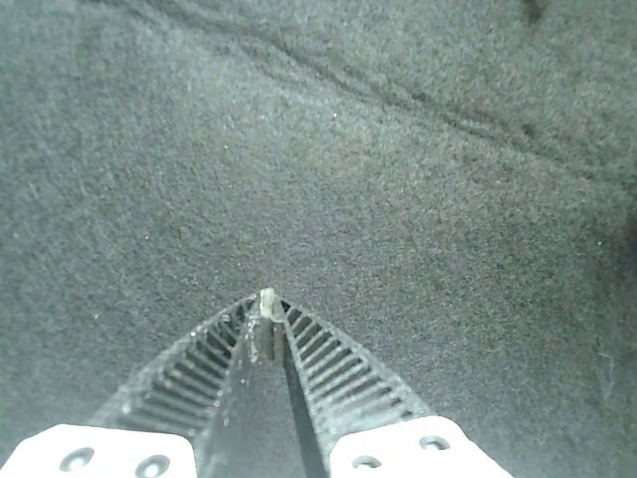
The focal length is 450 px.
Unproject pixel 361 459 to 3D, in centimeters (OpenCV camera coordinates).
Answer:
(0.8, 3.6, 7.3)

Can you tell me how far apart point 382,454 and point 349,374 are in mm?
23

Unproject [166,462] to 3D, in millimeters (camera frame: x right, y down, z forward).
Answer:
(-23, 36, 71)

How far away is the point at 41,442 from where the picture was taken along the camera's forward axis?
7.3 centimetres

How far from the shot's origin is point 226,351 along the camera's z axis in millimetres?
102

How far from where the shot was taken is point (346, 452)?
74 mm

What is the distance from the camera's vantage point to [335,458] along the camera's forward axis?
2.91 inches

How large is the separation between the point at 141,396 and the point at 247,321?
0.037 m

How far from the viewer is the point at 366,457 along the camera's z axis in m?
0.073

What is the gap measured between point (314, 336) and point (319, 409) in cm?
2.5

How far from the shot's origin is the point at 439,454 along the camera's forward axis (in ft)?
0.244

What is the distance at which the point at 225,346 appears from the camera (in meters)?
0.103

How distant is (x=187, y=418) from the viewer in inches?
3.35

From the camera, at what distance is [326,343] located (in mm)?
108

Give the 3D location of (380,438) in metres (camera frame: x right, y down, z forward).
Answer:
(0.012, 0.035, 0.077)
